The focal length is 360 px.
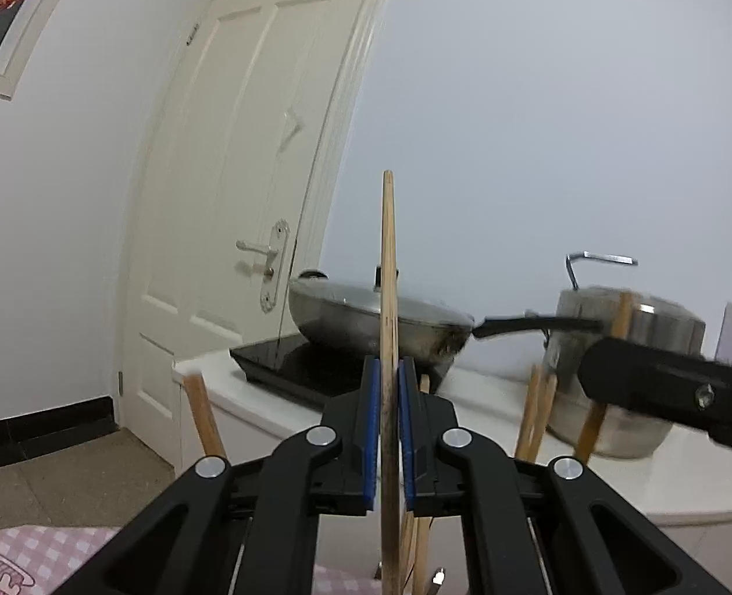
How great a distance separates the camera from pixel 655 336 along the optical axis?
0.376 m

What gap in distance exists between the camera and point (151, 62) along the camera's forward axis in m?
1.081

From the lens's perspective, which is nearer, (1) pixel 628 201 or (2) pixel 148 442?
(1) pixel 628 201

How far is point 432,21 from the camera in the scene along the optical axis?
2.587 feet

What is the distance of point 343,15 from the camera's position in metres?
0.879

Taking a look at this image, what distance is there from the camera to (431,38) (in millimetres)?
793

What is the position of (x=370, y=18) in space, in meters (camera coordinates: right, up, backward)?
(-0.002, 0.833, -0.842)

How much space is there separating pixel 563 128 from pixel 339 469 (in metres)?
0.898

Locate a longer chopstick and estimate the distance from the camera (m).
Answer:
(389, 296), 0.133 m

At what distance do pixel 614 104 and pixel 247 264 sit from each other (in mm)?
1093

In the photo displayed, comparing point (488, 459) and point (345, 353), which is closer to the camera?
point (488, 459)

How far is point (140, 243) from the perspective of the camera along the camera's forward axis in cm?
120.0

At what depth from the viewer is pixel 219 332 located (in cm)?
105.8

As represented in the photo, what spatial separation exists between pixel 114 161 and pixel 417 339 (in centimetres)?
139.7

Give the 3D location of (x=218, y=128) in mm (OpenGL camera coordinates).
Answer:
(-509, 561, -1048)

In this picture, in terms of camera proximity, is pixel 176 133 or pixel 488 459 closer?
pixel 488 459

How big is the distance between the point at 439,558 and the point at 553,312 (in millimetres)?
587

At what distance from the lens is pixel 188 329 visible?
111.3cm
